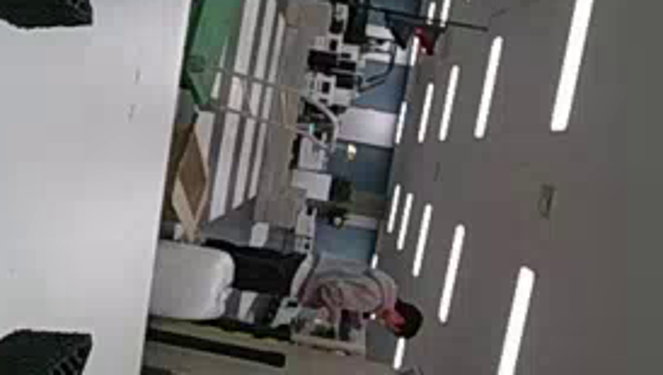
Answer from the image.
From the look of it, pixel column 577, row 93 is 4.29 metres from the camera.
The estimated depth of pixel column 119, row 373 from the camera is 0.64 metres.
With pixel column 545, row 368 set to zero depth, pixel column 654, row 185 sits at -0.82 metres.
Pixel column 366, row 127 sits 10.57 metres from the camera.
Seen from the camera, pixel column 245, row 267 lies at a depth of 3.41 metres.
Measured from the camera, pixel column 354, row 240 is 10.38 metres away.
